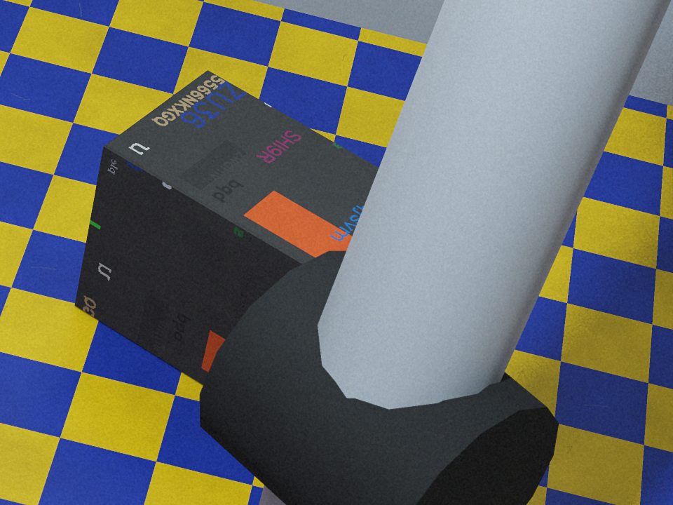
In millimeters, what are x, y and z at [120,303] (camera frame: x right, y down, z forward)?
(-81, 19, 947)

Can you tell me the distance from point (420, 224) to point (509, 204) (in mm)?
24

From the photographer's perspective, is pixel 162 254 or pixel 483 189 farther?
pixel 162 254

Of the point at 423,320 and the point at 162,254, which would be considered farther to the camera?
the point at 162,254

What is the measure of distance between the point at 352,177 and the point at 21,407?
14.7 cm

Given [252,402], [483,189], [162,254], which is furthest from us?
[162,254]

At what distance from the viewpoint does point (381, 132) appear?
42.61 inches

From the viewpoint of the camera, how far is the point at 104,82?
3.510 ft

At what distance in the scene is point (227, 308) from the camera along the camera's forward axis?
0.92m

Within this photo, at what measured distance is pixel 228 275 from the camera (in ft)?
2.98

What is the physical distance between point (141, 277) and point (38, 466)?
0.08m

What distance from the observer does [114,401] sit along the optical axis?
928 mm

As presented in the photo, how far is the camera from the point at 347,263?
0.67 m

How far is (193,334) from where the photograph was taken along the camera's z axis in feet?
3.06

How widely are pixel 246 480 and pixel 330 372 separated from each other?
0.804 feet

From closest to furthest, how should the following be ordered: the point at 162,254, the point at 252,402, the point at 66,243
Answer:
the point at 252,402 → the point at 162,254 → the point at 66,243

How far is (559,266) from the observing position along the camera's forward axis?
1.04 meters

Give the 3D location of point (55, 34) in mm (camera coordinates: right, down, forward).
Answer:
(-121, -94, 1088)

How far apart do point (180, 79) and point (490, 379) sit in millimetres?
437

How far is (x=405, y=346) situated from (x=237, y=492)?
0.863 feet

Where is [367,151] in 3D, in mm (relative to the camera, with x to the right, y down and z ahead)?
(13, -43, 1070)

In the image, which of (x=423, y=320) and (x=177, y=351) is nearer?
(x=423, y=320)

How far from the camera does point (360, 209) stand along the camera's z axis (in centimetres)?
91.2
